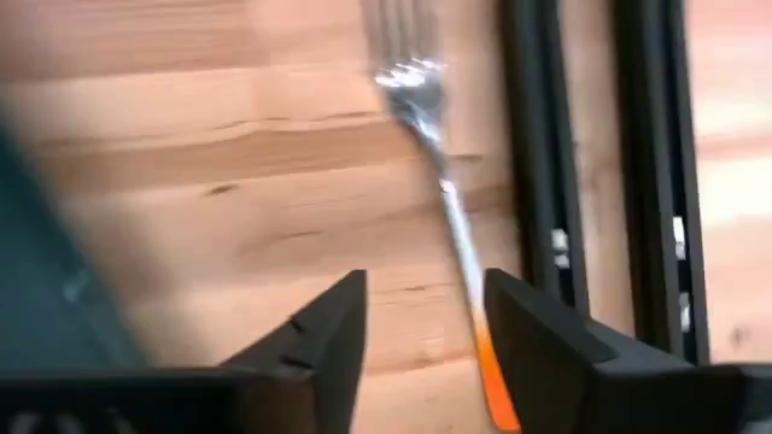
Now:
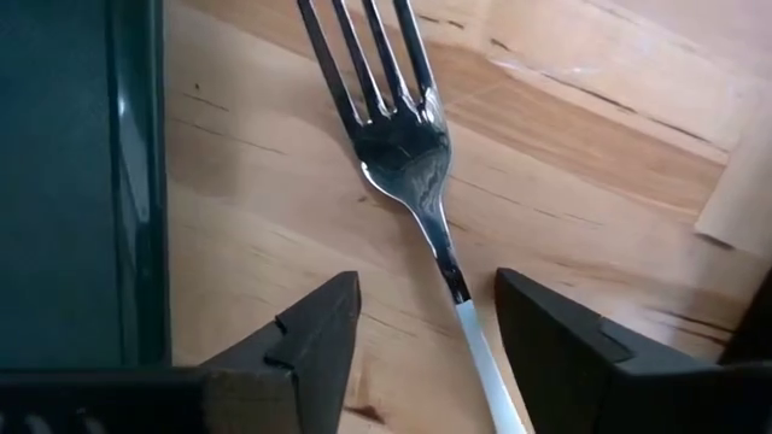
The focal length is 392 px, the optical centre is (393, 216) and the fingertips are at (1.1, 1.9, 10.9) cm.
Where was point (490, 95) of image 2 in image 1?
[285, 149]
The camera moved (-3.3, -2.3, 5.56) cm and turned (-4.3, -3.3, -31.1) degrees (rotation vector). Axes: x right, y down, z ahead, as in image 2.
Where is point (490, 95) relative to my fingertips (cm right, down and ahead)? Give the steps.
Same point in image 1: (285, 149)
Lens distortion: small
With the camera's turn undone = (285, 149) rotated by (4.3, 3.3, 31.1) degrees = (364, 80)
Parallax in x = 364 - 490 = -126 px
Pixels from centre = 364 - 393 = -29 px
Depth = (focal length × move right - pixels from centre × move ahead) / parallax = (392 × (-3.3) - (-29) × 5.56) / (-126) = (-1293.6 - (-161.24)) / (-126) = -1132.36 / (-126) = 9.0 cm
Right of the camera = (x - centre x) × depth / focal length = (490 - 393) × 9.0 / 392 = 2.2 cm
Down from the camera = (y - centre y) × depth / focal length = (95 - 216) × 9.0 / 392 = -2.8 cm
From the fingertips = (right, down, depth) - fingertips = (2.2, -2.8, 9.0) - (1.1, 1.9, 10.9) = (1.1, -4.7, -1.9) cm
Between the fingers? no
